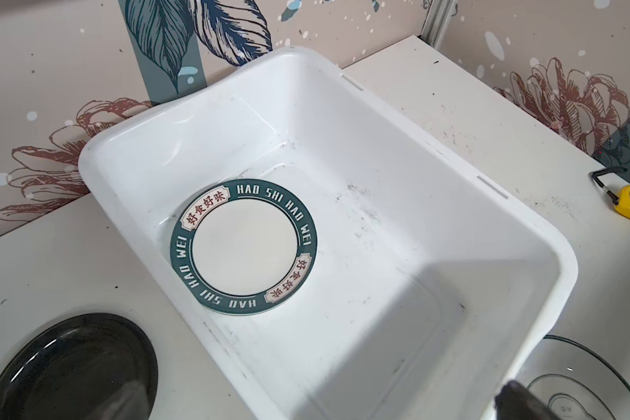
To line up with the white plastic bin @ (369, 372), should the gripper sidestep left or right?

right

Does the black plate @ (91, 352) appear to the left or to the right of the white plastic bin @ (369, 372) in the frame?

left

